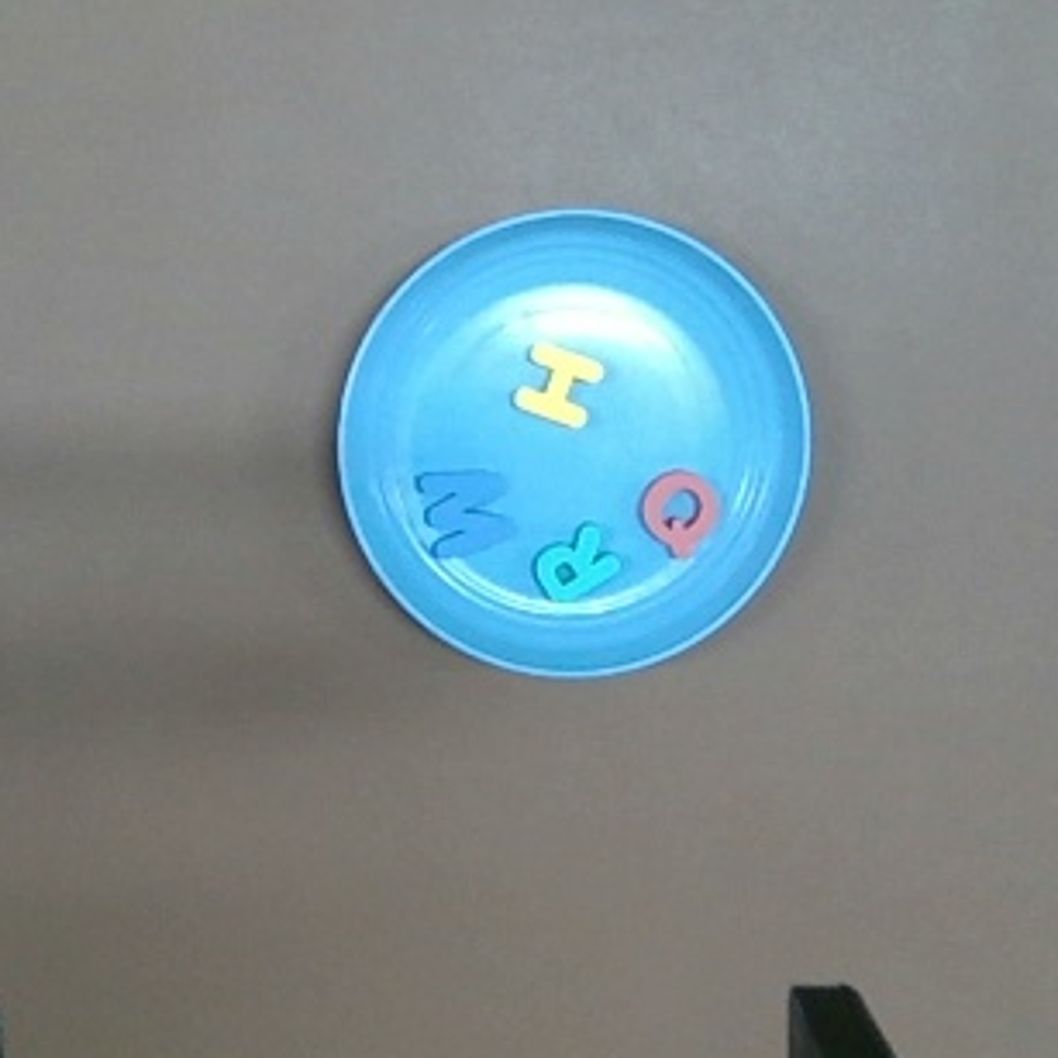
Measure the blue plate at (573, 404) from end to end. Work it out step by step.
True span ≈ 19.7 cm
Opposite edges: (339, 444), (808, 444)
Span in the image = 808 − 339 = 469 px
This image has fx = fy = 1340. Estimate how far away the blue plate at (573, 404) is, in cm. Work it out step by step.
Distance = focal length × true span ÷ span in the image = 1340 × 19.7 ÷ 469 = 56.3 cm
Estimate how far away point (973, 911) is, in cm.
62.1
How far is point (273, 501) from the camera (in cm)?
58.2
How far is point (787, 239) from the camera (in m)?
0.564
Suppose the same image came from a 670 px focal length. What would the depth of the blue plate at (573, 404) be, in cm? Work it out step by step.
Distance = focal length × true span ÷ span in the image = 670 × 19.7 ÷ 469 = 28.1 cm
